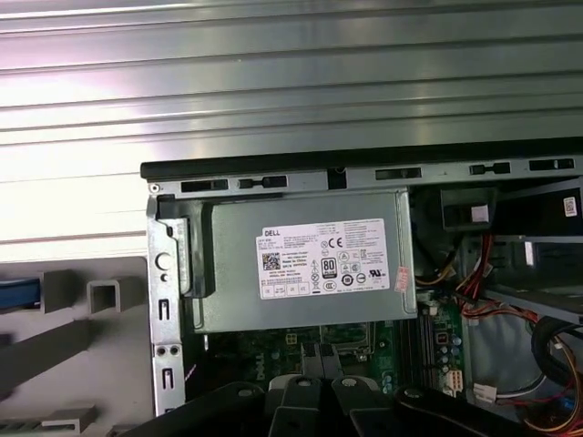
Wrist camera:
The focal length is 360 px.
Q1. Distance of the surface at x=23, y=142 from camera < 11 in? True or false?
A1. false

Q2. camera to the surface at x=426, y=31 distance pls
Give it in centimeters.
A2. 38.6 cm

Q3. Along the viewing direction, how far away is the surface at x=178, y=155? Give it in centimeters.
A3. 37.8 cm

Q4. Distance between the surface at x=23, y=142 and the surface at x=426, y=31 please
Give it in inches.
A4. 17.6 in

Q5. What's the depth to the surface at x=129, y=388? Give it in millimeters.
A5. 362 mm

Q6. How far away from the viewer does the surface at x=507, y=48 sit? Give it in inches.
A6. 15.2 in

